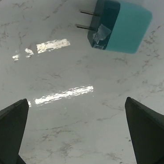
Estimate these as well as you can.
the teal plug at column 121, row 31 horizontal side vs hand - Right.
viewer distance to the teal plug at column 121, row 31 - 15 cm.
